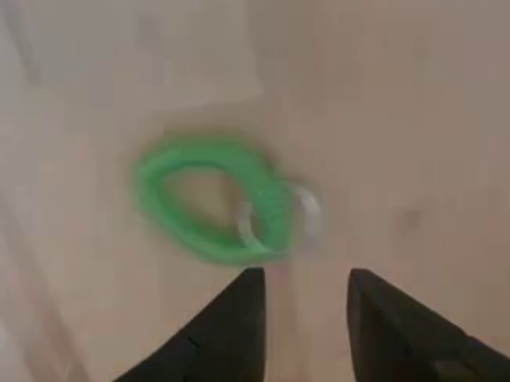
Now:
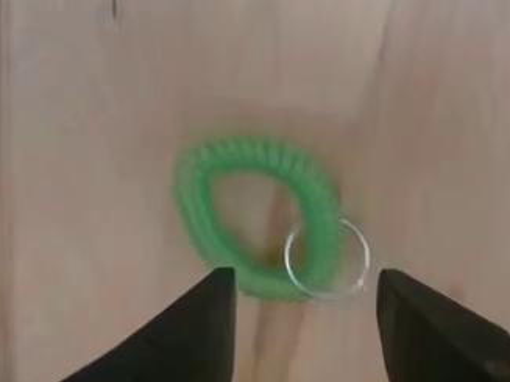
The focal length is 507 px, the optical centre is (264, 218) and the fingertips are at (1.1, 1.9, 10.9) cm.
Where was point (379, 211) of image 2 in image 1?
[313, 164]
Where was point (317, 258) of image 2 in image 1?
[271, 226]
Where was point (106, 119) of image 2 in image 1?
[65, 158]
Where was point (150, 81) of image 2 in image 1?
[85, 118]
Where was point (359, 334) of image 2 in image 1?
[336, 273]
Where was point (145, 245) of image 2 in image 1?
[137, 249]
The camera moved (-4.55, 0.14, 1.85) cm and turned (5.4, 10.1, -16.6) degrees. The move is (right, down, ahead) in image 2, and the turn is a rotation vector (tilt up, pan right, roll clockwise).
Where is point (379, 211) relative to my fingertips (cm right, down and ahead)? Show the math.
Same point in image 1: (313, 164)
Lens distortion: small
Corrected for the turn = (313, 164) rotated by (-5.4, -10.1, 16.6) degrees = (231, 215)
Shift in x = 231 - 379 = -148 px
Pixels from centre = 231 - 264 = -33 px
Depth = (focal length * move right - pixels from centre * move ahead) / shift = (507 * (-4.55) - (-33) * 1.85) / (-148) = (-2306.85 - (-61.05)) / (-148) = -2245.8 / (-148) = 15.2 cm
Right of the camera = (x - centre x) * depth / focal length = (379 - 264) * 15.2 / 507 = 3.4 cm
Down from the camera = (y - centre y) * depth / focal length = (211 - 218) * 15.2 / 507 = -0.2 cm
From the fingertips = (right, down, depth) - fingertips = (3.4, -0.2, 15.2) - (1.1, 1.9, 10.9) = (2.3, -2.1, 4.3) cm
Would the fingertips close on that exact spot? no
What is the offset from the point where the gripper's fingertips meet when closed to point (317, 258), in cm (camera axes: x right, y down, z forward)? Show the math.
Same point in image 1: (271, 226)
Lens distortion: small
Corrected for the turn = (271, 226) rotated by (-5.4, -10.1, 16.6) degrees = (172, 263)
Shift in x = 172 - 317 = -145 px
Pixels from centre = 172 - 264 = -92 px
Depth = (focal length * move right - pixels from centre * move ahead) / shift = (507 * (-4.55) - (-92) * 1.85) / (-145) = (-2306.85 - (-170.2)) / (-145) = -2136.65 / (-145) = 14.7 cm
Right of the camera = (x - centre x) * depth / focal length = (317 - 264) * 14.7 / 507 = 1.5 cm
Down from the camera = (y - centre y) * depth / focal length = (258 - 218) * 14.7 / 507 = 1.2 cm
From the fingertips = (right, down, depth) - fingertips = (1.5, 1.2, 14.7) - (1.1, 1.9, 10.9) = (0.4, -0.7, 3.8) cm
Would the fingertips close on that exact spot? no
